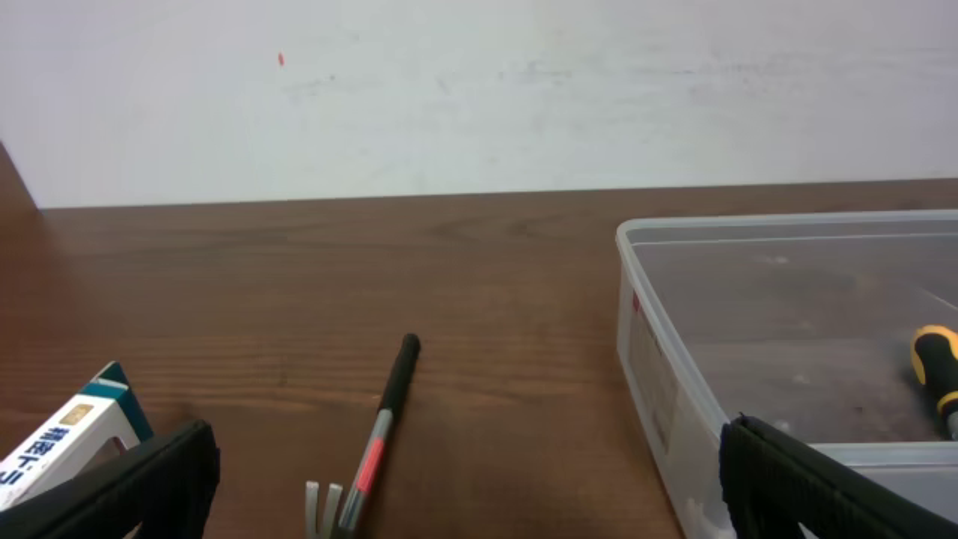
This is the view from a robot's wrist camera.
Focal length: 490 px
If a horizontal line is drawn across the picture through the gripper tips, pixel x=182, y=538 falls below it.
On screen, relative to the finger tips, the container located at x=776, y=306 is higher.
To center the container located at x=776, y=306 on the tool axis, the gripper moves 0.21 meters to the right and 0.10 meters down.
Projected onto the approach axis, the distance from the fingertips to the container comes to 0.23 meters.
